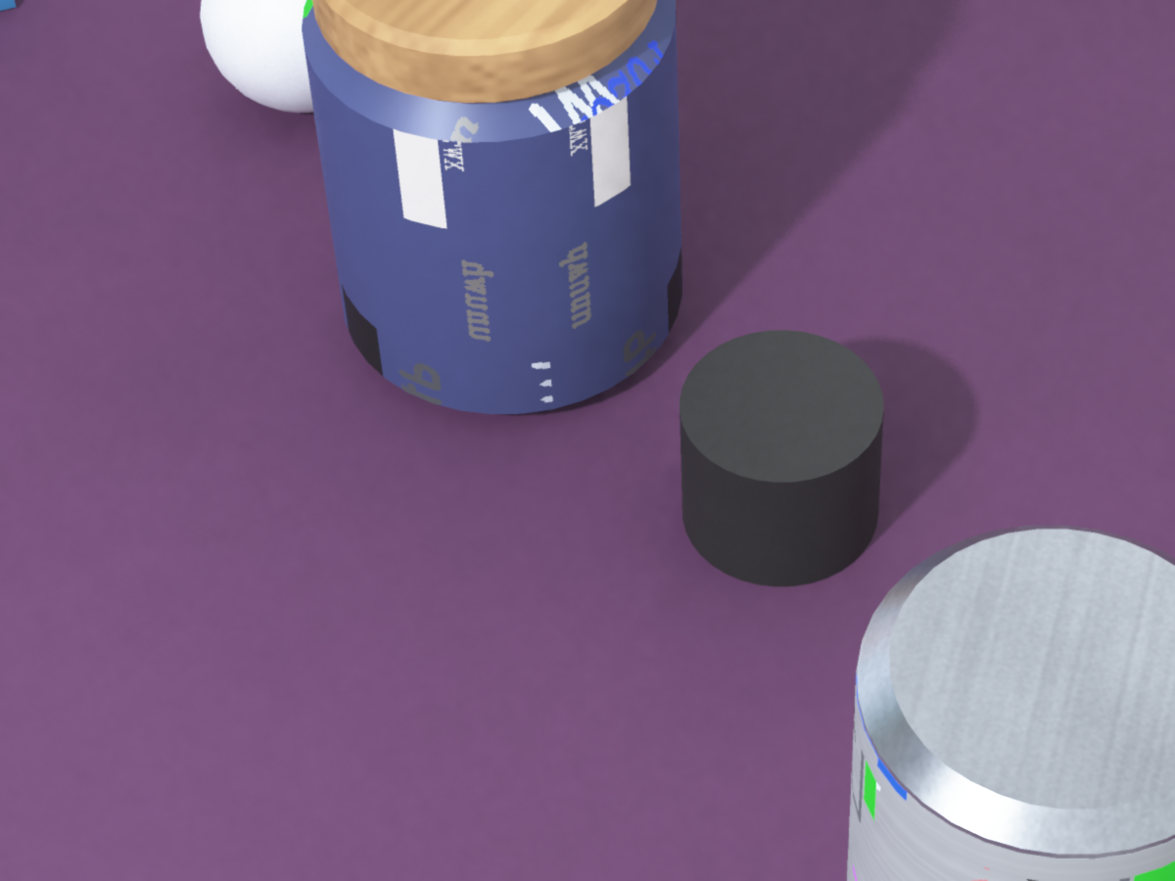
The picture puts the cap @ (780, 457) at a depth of 54.5 centimetres.
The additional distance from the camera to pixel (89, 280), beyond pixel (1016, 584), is 23.3 centimetres.
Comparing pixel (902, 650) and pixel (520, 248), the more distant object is pixel (520, 248).
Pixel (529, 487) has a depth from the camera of 58.3 centimetres.
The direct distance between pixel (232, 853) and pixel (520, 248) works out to 12.2 centimetres.
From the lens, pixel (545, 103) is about 53.3 centimetres away.
